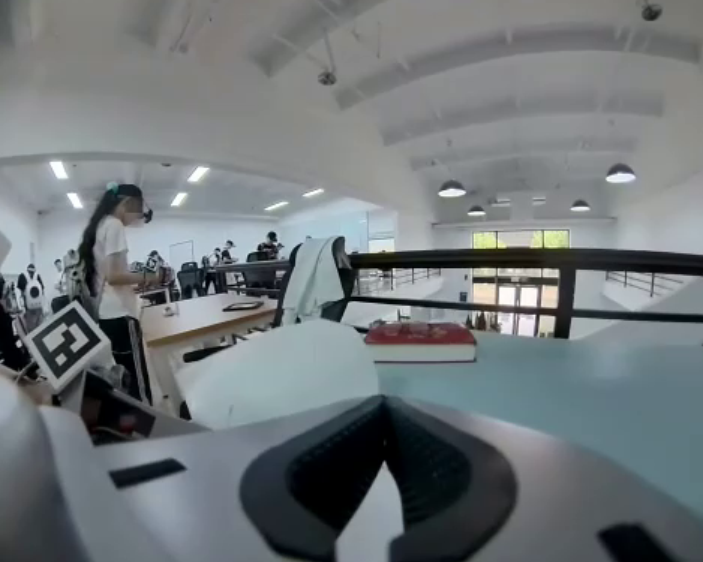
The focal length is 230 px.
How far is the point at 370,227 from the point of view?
5562 millimetres

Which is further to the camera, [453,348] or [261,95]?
[261,95]

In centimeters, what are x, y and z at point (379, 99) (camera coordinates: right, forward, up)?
(38.5, 337.8, 319.5)

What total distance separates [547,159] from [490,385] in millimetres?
6208

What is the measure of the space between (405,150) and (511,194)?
10.105 ft

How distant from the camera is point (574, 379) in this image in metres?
0.287

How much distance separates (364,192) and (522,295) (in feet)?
17.420

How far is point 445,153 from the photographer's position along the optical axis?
4.670 m

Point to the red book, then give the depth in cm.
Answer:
(420, 342), 50.1 cm

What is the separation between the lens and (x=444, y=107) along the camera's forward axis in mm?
3368

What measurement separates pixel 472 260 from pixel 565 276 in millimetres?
351

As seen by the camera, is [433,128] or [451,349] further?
[433,128]

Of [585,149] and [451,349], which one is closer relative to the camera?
[451,349]

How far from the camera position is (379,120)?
4.006 meters

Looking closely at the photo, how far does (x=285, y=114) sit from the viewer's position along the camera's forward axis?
2.880 meters

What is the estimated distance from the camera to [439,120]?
3735mm

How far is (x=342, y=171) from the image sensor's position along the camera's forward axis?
3853 mm

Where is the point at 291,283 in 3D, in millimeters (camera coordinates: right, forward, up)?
(-275, 1042, -13)
